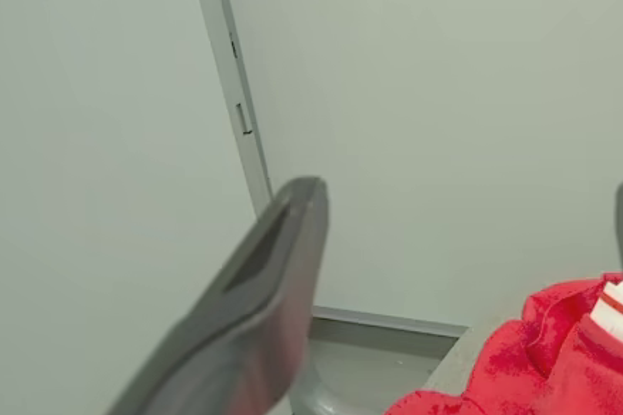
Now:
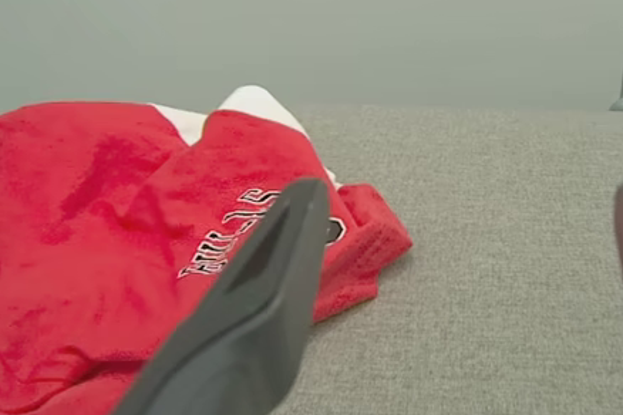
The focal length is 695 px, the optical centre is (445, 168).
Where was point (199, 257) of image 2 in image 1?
out of view
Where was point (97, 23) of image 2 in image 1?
[508, 170]
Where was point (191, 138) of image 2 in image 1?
out of view
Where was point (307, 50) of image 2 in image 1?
out of view
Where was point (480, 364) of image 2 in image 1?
out of view
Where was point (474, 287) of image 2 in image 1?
out of view
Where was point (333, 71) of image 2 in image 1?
out of view
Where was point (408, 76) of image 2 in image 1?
out of view
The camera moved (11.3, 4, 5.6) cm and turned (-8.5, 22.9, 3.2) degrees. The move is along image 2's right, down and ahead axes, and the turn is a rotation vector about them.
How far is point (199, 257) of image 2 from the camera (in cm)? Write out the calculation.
Match in image 1: out of view, so can't triangulate
Depth ≈ 27.6 cm
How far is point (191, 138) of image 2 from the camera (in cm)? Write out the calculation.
Match in image 1: out of view, so can't triangulate
Depth ≈ 36.9 cm
